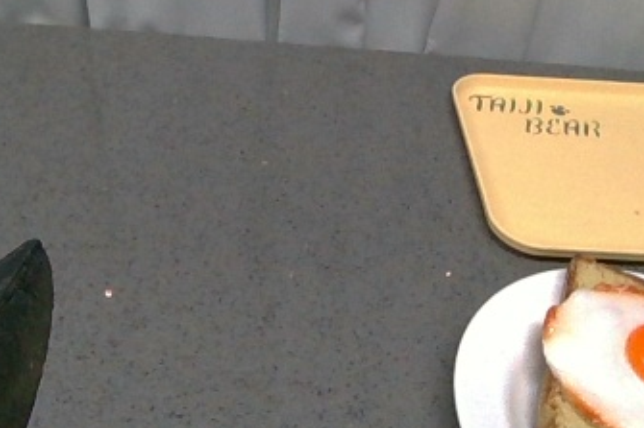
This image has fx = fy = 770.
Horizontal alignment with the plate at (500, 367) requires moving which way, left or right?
right
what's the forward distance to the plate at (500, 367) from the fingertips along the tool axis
approx. 21 cm
